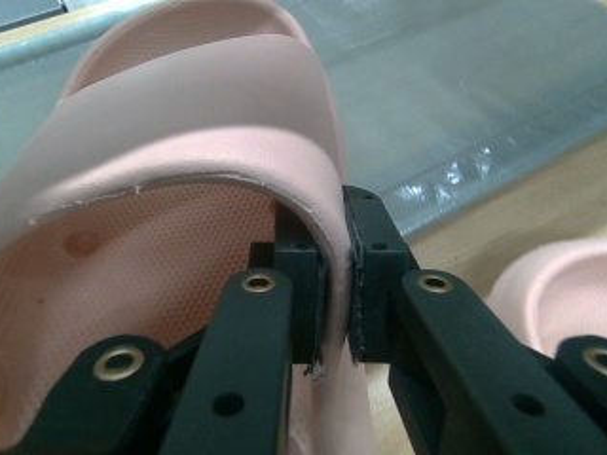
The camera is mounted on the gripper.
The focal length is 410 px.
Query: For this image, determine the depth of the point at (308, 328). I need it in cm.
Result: 8.2 centimetres
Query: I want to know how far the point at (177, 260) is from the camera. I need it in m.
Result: 0.140 metres
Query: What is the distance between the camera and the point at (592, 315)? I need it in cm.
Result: 15.5 centimetres
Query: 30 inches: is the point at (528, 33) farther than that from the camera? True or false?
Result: false
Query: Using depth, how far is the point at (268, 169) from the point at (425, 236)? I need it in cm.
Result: 14.1 centimetres
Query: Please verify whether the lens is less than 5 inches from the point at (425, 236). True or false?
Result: false
